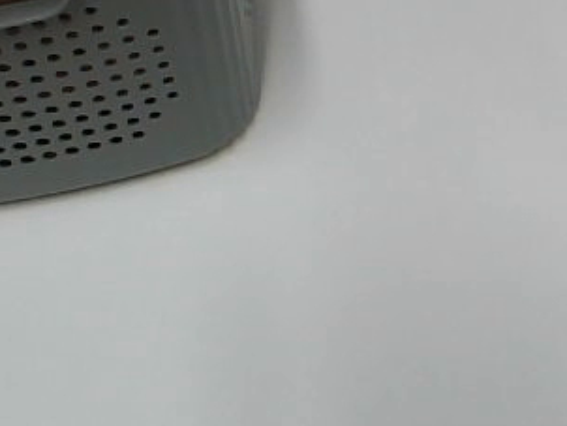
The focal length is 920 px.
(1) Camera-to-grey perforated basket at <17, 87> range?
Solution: 15.1 in
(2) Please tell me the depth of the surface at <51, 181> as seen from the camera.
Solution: 17.4 in
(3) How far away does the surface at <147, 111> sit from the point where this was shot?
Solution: 16.3 in
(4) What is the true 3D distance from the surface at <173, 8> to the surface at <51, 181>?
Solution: 4.7 in
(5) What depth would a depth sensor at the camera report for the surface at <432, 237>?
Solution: 16.6 in
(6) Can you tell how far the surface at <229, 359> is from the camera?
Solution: 15.8 in
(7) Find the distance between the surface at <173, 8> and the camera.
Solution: 14.5 in
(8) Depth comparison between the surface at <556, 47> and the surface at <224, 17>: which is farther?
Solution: the surface at <556, 47>
